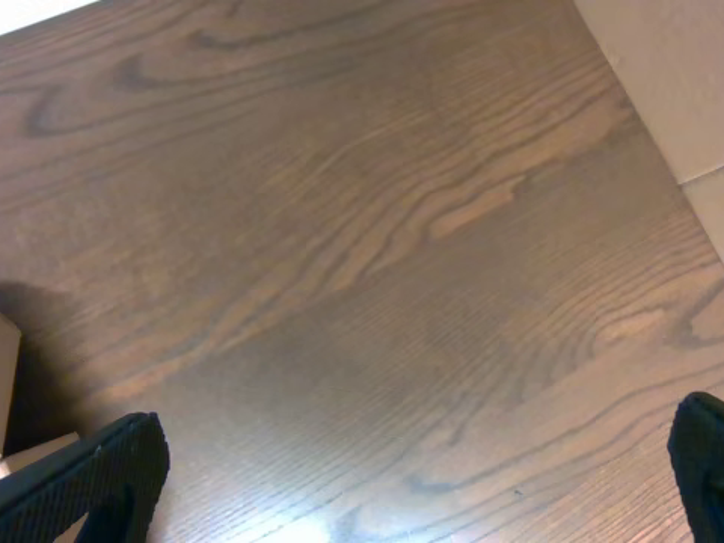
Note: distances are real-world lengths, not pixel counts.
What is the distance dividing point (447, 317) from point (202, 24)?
37.4 centimetres

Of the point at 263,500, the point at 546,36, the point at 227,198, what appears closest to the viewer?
the point at 263,500

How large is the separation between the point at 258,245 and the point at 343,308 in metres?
0.099

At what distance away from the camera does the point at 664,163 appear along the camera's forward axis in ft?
1.677

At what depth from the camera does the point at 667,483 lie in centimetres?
8.0

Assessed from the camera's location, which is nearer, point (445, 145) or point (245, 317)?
point (245, 317)

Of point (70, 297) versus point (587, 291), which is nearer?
point (70, 297)

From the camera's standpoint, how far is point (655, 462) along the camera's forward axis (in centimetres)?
8.4

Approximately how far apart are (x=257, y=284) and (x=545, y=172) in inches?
12.28

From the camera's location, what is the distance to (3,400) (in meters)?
0.372

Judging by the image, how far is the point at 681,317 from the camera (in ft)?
1.606

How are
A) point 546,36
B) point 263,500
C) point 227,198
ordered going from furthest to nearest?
point 546,36 > point 227,198 > point 263,500

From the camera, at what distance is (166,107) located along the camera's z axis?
47.7 cm

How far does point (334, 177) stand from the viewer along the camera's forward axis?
480 mm

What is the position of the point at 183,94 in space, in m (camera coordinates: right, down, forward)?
(-0.170, -0.170, 0.480)

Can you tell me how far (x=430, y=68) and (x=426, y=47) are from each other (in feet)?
0.079

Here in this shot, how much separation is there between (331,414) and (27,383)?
25.9cm

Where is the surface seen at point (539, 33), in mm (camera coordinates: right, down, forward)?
(194, -260, 519)

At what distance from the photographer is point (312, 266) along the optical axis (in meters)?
0.467

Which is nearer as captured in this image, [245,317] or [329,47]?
[245,317]

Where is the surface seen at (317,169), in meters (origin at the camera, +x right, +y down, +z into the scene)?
(-0.042, -0.099, 0.479)

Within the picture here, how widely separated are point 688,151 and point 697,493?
22.40 inches

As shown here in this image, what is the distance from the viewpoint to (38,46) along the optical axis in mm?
475
